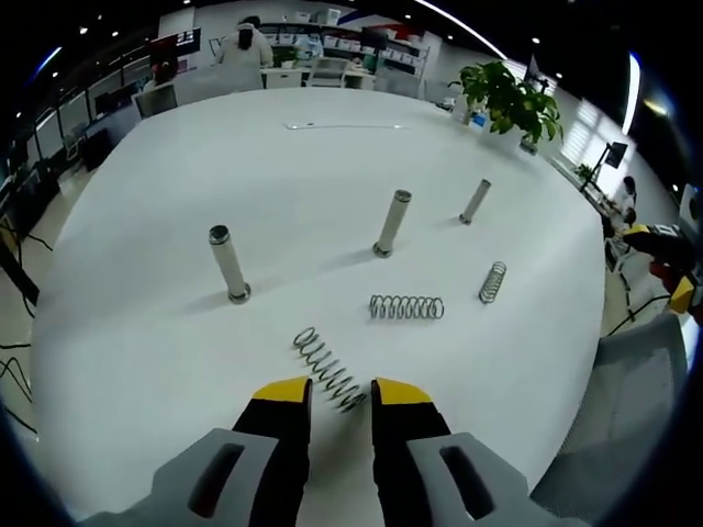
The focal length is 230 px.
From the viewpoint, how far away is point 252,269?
162 mm

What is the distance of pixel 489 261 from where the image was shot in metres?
0.210

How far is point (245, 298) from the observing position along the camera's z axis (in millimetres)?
145

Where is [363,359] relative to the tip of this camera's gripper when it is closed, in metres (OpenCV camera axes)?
(0.007, -0.006, 0.019)

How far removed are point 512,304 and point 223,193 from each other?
31.4 centimetres

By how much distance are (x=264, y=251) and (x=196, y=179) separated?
16.6cm

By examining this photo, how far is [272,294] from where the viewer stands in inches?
6.02

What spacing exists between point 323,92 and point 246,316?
88.6 cm

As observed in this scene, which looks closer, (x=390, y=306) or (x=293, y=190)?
(x=390, y=306)

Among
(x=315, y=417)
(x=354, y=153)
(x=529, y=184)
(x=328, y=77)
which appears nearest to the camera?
(x=315, y=417)

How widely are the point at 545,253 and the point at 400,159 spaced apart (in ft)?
0.882

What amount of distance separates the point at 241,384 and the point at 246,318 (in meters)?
0.043

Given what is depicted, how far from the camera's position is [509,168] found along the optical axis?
0.477m

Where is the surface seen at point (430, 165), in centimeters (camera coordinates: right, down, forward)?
(13.7, -17.8, 33.3)

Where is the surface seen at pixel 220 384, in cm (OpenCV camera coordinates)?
(-7.4, 6.5, 11.0)

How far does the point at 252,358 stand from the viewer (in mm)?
124

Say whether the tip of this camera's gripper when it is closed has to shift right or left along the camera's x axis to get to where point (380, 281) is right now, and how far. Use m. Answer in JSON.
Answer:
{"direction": "right", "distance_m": 0.022}

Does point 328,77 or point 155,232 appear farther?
point 328,77

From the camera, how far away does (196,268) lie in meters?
0.154

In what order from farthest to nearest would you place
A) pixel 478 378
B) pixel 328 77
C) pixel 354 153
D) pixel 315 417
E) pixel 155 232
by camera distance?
pixel 328 77
pixel 354 153
pixel 155 232
pixel 478 378
pixel 315 417

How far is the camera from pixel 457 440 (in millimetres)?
52

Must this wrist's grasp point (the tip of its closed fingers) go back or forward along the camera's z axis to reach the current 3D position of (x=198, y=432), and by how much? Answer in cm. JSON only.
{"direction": "back", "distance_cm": 2.6}

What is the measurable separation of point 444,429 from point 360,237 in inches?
6.43

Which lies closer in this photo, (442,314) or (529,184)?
(442,314)

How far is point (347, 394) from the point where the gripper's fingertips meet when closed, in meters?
0.012

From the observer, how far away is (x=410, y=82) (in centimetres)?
251.8

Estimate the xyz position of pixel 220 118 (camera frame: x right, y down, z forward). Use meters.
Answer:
(-0.298, -0.370, 0.398)
